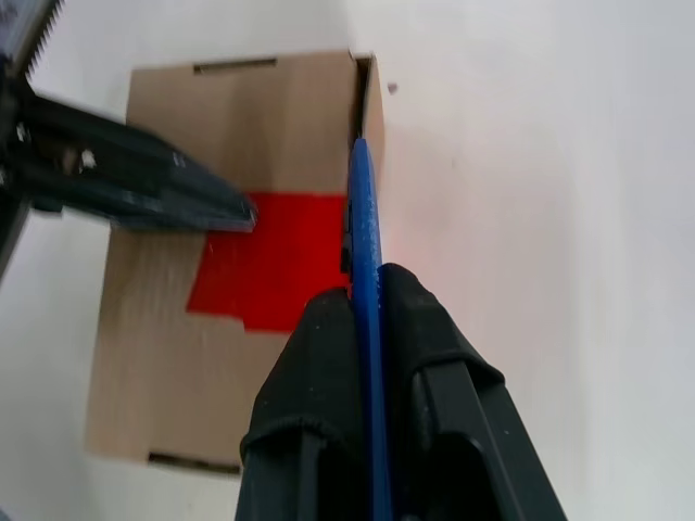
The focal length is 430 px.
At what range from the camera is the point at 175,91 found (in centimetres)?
15.3

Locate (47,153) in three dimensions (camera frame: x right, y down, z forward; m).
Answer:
(-0.085, -0.031, 0.123)

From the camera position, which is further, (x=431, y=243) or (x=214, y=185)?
(x=431, y=243)

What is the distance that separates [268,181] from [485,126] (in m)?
0.115

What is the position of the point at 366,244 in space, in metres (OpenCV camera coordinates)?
(0.006, -0.003, 0.090)

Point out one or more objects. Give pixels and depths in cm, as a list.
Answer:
- blue cutter (363,232): 9.4 cm

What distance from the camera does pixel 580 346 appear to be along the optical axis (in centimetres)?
17.7

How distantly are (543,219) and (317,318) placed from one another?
5.85 inches

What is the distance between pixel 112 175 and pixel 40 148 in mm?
21

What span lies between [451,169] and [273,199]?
98 millimetres

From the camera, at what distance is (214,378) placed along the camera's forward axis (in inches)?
5.19

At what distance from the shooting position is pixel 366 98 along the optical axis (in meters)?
0.141

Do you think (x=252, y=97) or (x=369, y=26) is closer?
(x=252, y=97)

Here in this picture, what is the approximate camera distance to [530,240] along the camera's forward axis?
187mm

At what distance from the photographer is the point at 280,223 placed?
0.446 feet

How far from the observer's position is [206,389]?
132 mm

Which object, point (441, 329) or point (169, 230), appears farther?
point (169, 230)

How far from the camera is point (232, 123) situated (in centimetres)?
14.6
